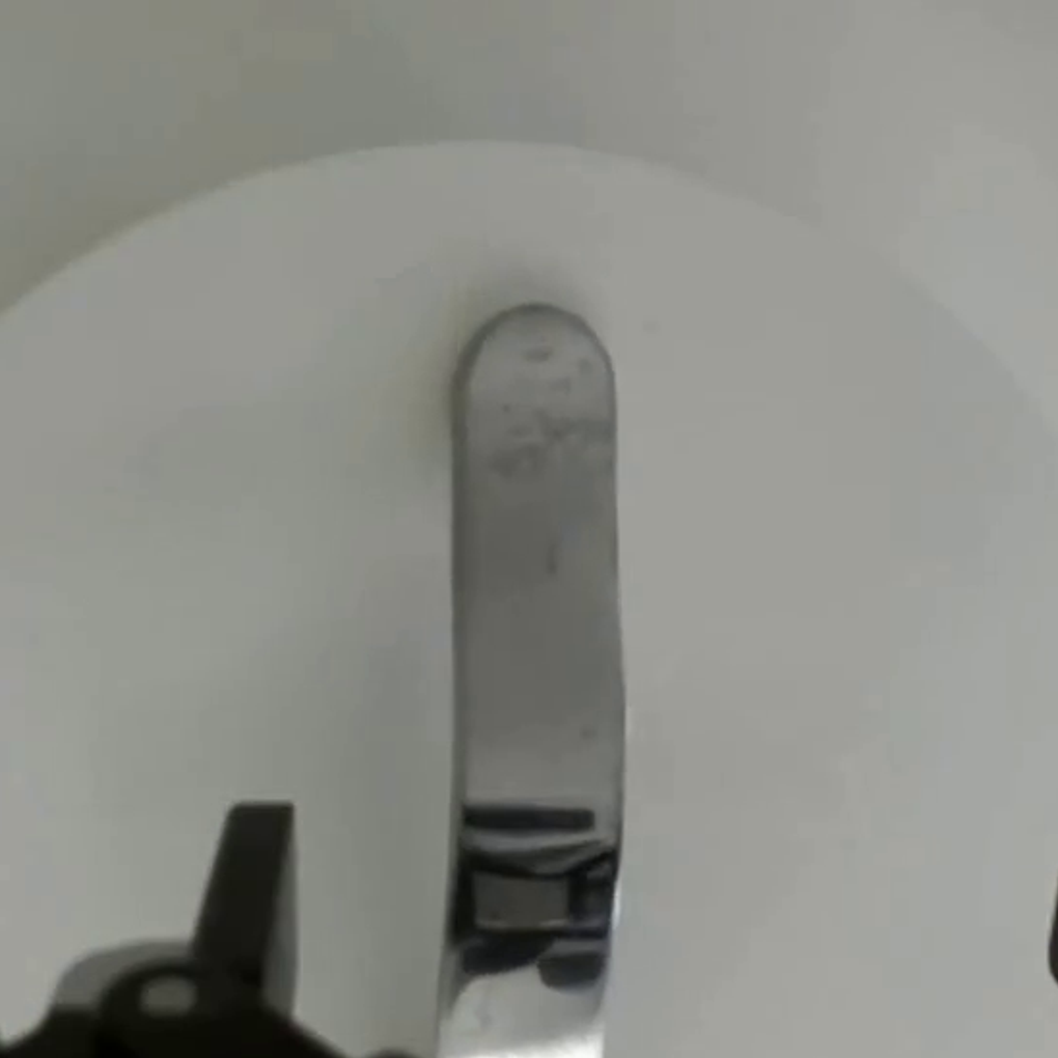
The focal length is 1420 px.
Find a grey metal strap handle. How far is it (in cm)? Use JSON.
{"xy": [537, 392], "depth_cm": 18.5}
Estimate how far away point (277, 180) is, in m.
0.183
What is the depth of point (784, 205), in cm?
30.9
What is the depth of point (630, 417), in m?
0.192
